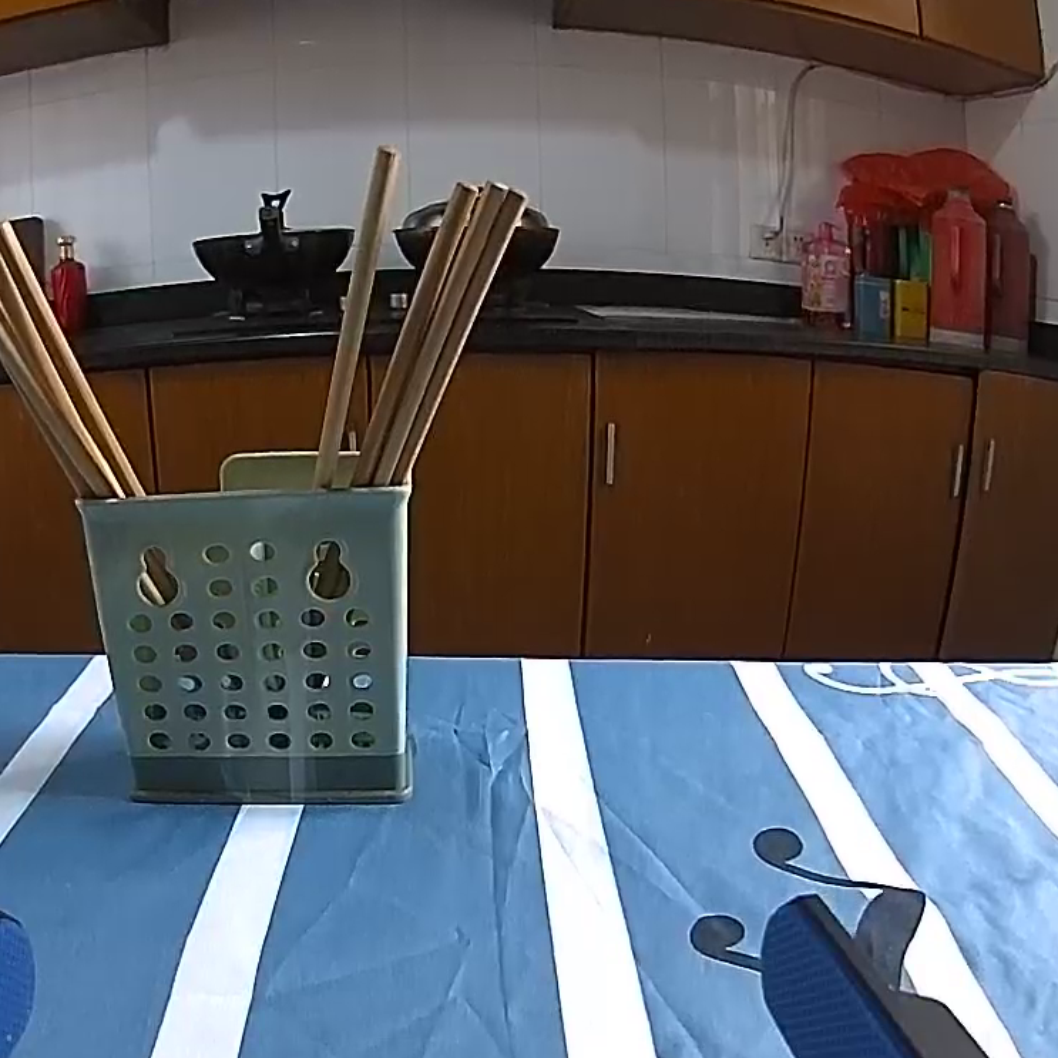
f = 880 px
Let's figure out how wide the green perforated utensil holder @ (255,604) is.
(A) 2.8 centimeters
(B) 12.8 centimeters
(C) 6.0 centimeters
B
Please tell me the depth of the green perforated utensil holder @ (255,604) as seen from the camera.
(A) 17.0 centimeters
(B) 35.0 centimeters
B
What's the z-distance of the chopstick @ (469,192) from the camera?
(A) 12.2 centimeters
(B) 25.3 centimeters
B
